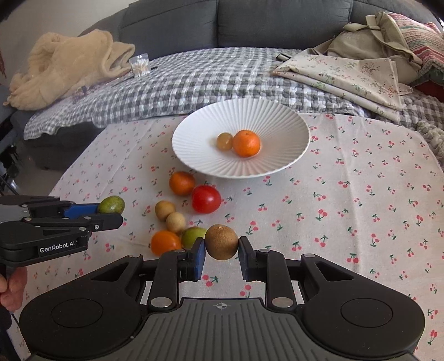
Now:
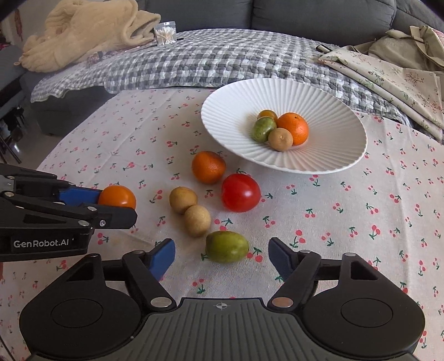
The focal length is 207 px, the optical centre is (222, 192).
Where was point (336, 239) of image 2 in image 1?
[284, 224]
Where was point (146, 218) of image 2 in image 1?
[139, 227]
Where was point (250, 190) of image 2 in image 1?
[212, 196]
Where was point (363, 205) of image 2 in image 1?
[311, 195]
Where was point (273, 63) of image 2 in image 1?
[233, 83]
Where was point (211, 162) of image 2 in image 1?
[182, 180]
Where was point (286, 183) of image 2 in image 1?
[243, 187]
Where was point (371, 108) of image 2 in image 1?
[323, 108]
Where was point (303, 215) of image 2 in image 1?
[256, 209]
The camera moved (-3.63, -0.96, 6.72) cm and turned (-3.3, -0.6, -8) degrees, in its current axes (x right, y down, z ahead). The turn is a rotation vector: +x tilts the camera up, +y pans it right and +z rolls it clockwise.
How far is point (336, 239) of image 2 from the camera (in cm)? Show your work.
In image 1: (284, 224)
Lens distortion: too large to triangulate
Depth by eye ≈ 17.3 cm
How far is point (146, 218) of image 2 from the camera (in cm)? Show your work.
In image 1: (139, 227)
Lens distortion: too large to triangulate
Depth by eye ≈ 20.8 cm
